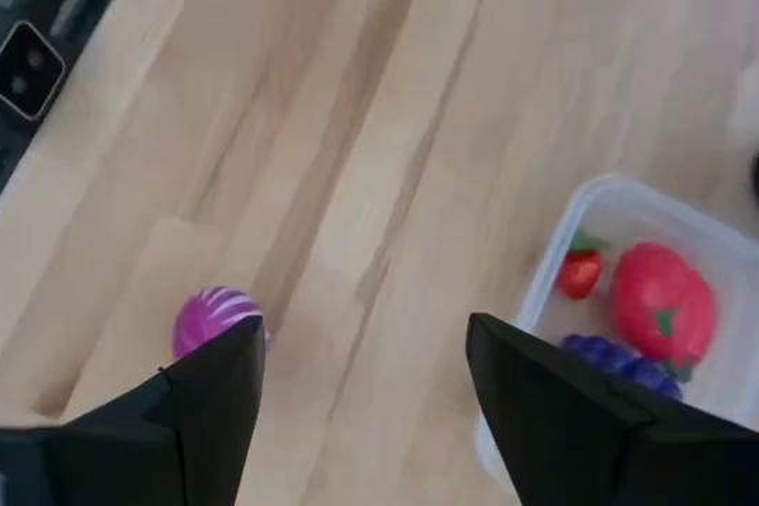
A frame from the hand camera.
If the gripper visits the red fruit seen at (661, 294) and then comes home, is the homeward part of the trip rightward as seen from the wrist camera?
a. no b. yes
a
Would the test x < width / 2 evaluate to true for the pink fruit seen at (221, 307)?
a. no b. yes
b
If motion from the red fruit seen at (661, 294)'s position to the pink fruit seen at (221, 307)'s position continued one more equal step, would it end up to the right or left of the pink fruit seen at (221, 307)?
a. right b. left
b
